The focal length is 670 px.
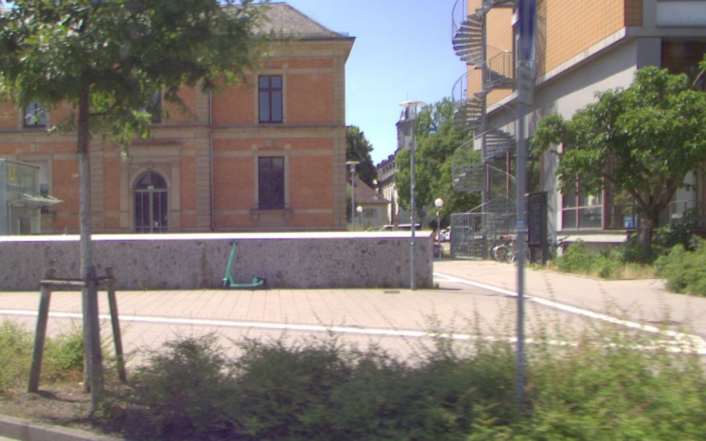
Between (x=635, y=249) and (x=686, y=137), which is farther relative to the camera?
(x=635, y=249)

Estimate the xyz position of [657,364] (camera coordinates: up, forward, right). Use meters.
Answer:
(-0.87, 4.49, 1.86)

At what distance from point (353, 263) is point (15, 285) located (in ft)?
29.0

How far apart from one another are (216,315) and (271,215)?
75.6 feet

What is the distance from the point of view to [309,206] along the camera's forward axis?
1370 inches

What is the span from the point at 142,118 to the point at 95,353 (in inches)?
104

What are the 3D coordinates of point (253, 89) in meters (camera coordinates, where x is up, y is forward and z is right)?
(1.00, 5.30, -0.79)

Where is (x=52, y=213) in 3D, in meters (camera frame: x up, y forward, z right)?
(0.37, 32.96, -15.54)

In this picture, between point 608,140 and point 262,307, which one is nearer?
point 262,307

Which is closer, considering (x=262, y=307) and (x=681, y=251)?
(x=262, y=307)

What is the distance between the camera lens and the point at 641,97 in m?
22.4

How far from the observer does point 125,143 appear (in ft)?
22.5

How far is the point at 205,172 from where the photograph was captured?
33.4 m

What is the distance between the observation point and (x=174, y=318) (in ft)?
36.6

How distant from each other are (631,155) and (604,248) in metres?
4.90

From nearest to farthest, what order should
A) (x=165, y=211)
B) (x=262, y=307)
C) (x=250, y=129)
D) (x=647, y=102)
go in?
1. (x=262, y=307)
2. (x=647, y=102)
3. (x=250, y=129)
4. (x=165, y=211)

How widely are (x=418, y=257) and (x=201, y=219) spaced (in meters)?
19.3

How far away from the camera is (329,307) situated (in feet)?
41.6

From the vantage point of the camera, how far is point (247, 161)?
3446 cm

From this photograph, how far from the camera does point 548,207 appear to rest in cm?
2444

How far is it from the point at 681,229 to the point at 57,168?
27.7 m

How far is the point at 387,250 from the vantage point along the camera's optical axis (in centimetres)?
1629

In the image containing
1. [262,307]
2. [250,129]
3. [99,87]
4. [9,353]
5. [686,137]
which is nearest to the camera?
[99,87]
